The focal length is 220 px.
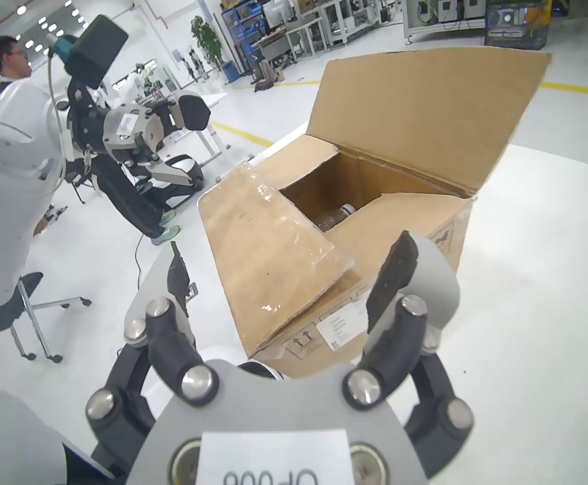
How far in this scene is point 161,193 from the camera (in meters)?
2.008

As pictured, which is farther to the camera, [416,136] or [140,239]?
[140,239]

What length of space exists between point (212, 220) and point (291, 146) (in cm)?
19.4

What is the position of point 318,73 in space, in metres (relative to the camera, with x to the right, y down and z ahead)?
(0.421, -2.383, 3.292)

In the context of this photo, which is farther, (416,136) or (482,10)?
(482,10)

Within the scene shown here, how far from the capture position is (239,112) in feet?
11.689

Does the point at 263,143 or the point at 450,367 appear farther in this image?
the point at 263,143

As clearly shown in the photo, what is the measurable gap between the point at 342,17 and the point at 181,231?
178.14 inches

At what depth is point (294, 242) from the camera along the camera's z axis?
0.733ft

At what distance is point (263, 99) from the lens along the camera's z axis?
351.4 cm

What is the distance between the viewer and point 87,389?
1.127 metres

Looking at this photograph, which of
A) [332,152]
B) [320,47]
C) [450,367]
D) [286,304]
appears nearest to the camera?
[286,304]

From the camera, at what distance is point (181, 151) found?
3311mm

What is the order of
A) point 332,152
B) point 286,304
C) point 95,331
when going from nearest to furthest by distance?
point 286,304, point 332,152, point 95,331

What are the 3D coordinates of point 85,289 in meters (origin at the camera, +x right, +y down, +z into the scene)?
(-1.789, 0.512, 1.816)

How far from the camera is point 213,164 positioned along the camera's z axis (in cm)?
257.2

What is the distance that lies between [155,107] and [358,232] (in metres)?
0.301

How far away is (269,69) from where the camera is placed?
384.5 cm

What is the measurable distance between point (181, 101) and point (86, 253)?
2.876 metres

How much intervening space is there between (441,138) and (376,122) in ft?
0.303

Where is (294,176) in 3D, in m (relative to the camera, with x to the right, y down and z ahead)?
(0.005, -0.081, 0.328)

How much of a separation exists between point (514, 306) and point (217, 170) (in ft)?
8.285

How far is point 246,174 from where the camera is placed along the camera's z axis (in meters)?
0.364
